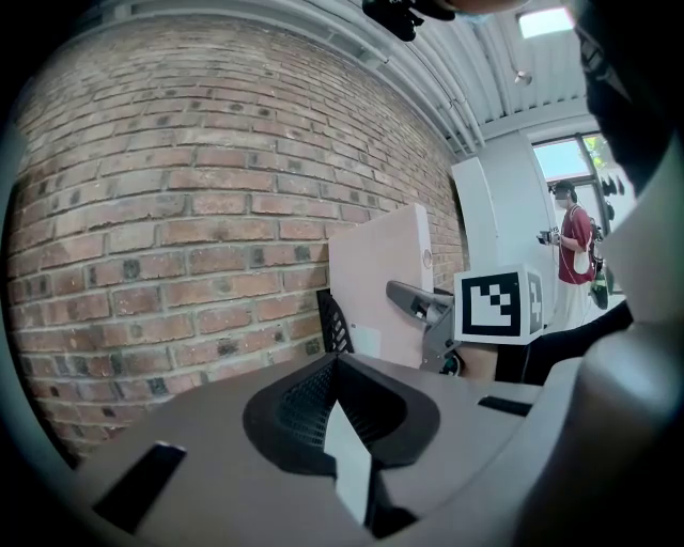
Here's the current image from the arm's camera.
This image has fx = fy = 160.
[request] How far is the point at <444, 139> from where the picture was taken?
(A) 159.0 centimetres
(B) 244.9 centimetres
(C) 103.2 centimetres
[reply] A
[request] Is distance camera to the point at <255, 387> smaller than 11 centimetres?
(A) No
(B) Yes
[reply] B
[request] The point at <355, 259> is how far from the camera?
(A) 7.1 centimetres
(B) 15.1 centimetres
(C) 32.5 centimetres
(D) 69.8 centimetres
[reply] C
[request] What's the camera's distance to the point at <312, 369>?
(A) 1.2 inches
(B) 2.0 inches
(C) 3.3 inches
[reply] C
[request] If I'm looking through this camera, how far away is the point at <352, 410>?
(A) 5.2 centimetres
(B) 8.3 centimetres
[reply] B
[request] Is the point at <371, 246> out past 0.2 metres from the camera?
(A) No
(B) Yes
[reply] B
